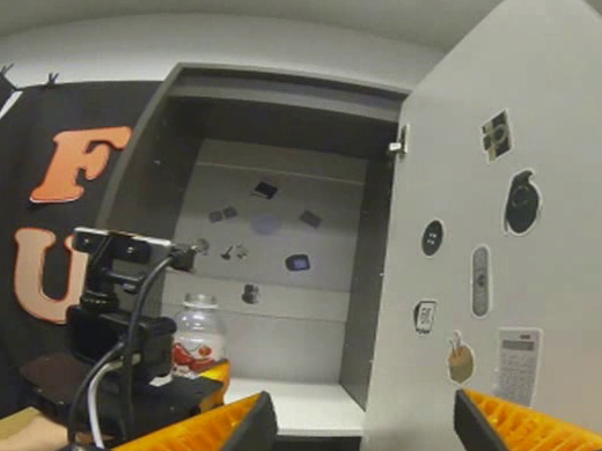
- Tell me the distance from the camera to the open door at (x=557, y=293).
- About 15.8 cm.
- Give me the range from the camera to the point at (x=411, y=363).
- About 33.1 cm.
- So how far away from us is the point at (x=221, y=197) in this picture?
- About 79.0 cm.
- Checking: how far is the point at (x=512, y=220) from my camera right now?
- About 21.4 cm.
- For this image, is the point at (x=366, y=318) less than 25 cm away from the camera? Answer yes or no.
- No.
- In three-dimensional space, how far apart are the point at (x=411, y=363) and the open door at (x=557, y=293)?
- About 21.0 cm.
